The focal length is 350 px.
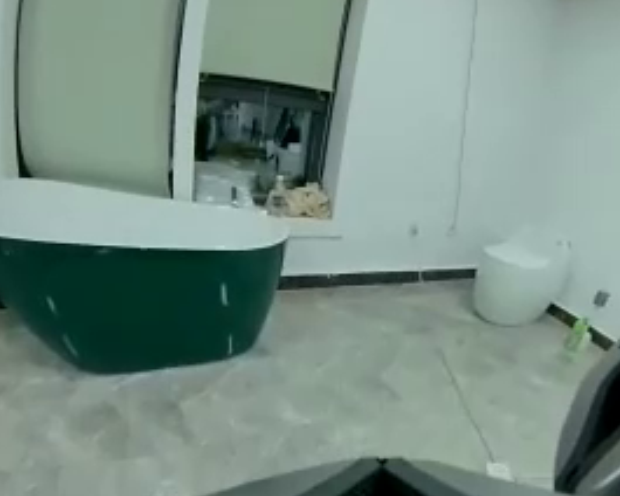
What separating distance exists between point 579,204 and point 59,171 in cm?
305.5

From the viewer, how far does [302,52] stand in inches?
73.09

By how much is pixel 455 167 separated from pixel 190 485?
2.228m

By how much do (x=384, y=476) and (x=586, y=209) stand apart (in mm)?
2566

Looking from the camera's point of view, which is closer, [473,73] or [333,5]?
[333,5]

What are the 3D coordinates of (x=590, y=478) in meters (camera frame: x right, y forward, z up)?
(0.112, 0.098, -0.093)

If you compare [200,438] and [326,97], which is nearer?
[200,438]

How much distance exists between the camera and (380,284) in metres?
2.328

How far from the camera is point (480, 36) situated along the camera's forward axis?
6.275ft

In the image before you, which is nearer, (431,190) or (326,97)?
(326,97)

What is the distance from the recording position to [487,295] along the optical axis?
6.424 ft

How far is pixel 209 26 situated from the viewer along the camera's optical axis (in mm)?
1663

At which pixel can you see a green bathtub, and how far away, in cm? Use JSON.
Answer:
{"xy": [122, 265], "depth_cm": 107.6}

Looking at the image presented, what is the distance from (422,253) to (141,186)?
1.792m

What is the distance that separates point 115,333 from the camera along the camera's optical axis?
118.5 cm

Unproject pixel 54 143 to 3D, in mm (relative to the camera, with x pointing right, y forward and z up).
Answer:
(-1272, 1608, 533)

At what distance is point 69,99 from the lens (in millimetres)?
1558

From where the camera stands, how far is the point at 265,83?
1.867 metres
